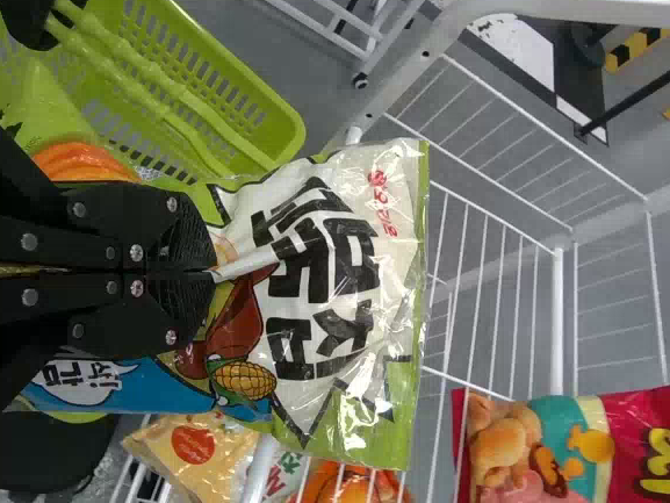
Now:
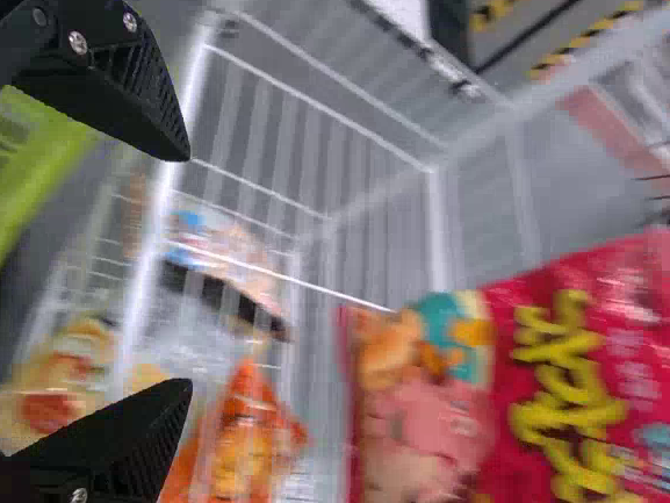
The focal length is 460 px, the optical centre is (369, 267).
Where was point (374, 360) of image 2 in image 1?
[487, 454]
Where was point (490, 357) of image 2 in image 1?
[612, 476]
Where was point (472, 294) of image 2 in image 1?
[595, 402]
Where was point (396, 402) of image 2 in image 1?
out of view
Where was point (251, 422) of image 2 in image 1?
[356, 478]
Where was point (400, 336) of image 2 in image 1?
[515, 433]
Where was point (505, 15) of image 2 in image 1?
[642, 55]
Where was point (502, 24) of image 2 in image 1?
[638, 65]
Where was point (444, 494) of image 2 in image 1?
out of view
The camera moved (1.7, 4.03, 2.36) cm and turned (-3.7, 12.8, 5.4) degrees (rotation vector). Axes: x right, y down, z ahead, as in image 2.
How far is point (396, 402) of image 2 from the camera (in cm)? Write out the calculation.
In image 1: out of view, so can't triangulate
Estimated depth ≈ 28.4 cm
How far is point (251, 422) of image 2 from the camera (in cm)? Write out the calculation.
In image 1: (356, 478)
Lens distortion: small
Without the rotation = (356, 478) rotated by (3.7, -12.8, -5.4) degrees = (272, 453)
Shift in y = 453 - 422 = 31 px
Pixels from centre = 453 - 267 = 186 px
Depth = (focal length × move down - pixels from centre × move ahead) / shift = (460 × 4.03 - 186 × 2.36) / 31 = (1853.8 - 438.96) / 31 = 1414.84 / 31 = 45.6 cm
